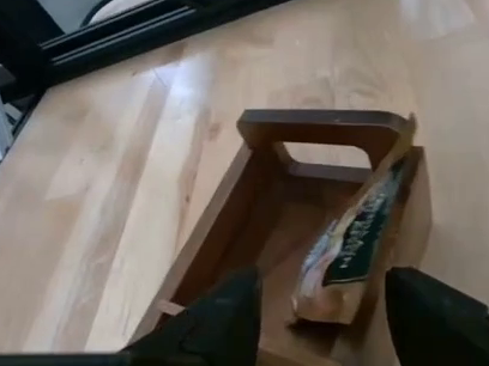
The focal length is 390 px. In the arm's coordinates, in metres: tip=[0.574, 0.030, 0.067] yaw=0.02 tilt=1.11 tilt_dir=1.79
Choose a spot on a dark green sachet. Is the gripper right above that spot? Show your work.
Dark green sachet: at (346, 249)
Going straight down, the gripper lands at: (323, 275)
Error right in the image ≈ 0.008 m
Error up in the image ≈ 0.004 m
Image right, in the arm's axes = (cos(yaw), sin(yaw)) = (cos(0.02), sin(0.02)) = (1.000, 0.020)
Image up, in the arm's axes = (-sin(yaw), cos(yaw)) = (-0.020, 1.000)
Move = error right × image right + error up × image up = 0.008 × (1.000, 0.020) + 0.004 × (-0.020, 1.000) = (0.008, 0.004) m
Target = tip + move = (0.574, 0.030) + (0.008, 0.004) = (0.582, 0.034) m
Length of the move = √(0.008² + 0.004²) = 0.009 m
Lined up (within 0.02 m)? 0.009 < 0.02, so yes
